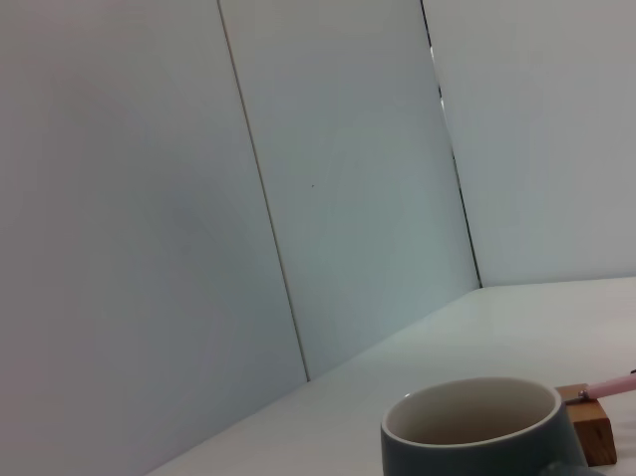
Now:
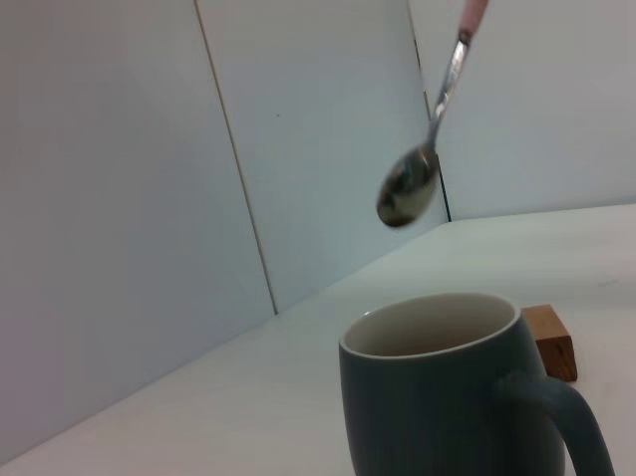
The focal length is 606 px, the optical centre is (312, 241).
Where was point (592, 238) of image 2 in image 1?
[626, 311]
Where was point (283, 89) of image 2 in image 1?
[317, 162]
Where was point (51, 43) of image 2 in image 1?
[105, 126]
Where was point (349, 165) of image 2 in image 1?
[380, 234]
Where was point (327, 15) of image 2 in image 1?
[359, 93]
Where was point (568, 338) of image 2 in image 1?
[607, 421]
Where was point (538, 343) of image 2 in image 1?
[577, 426]
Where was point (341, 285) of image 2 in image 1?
[372, 353]
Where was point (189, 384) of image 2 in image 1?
[224, 455]
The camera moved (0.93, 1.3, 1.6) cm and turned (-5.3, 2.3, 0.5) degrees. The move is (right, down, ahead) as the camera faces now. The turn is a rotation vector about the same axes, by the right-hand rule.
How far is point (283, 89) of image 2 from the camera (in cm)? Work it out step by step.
Same point in image 1: (317, 162)
Lens distortion: small
With the camera's turn undone = (317, 162) rotated by (5.3, -2.3, -0.5) degrees = (292, 104)
Disparity in y = 104 − 89 = 15 px
Pixels from centre = 104 − 241 = -137 px
Depth = (focal length × move down − pixels from centre × move ahead) / disparity = (606 × 1.3 − (-137) × 1.6) / 15 = (787.8 − (-219.2)) / 15 = 1007 / 15 = 67.1 cm
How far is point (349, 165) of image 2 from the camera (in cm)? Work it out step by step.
Same point in image 1: (380, 234)
Lens distortion: small
With the camera's turn undone = (380, 234) rotated by (5.3, -2.3, -0.5) degrees = (355, 177)
Disparity in y = 177 − 165 = 12 px
Pixels from centre = 177 − 241 = -64 px
Depth = (focal length × move down − pixels from centre × move ahead) / disparity = (606 × 1.3 − (-64) × 1.6) / 12 = (787.8 − (-102.4)) / 12 = 890.2 / 12 = 74.2 cm
